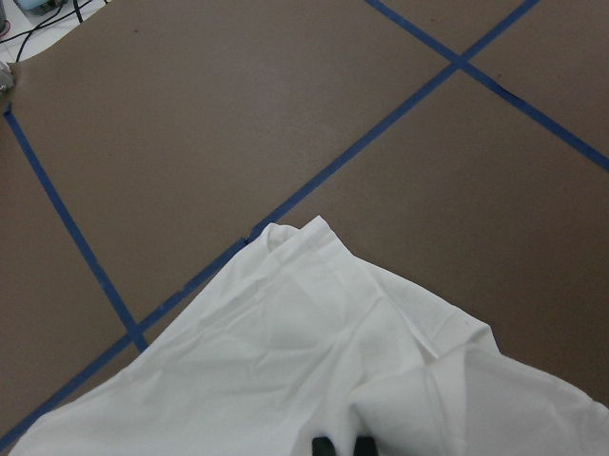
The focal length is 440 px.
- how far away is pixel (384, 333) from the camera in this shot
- about 13.0 inches
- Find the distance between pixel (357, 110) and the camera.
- about 16.8 inches
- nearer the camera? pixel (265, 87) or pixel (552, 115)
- pixel (552, 115)
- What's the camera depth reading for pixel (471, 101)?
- about 15.9 inches
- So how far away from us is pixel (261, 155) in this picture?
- about 17.0 inches
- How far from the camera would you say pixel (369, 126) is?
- about 16.4 inches
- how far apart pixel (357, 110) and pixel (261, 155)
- about 4.1 inches
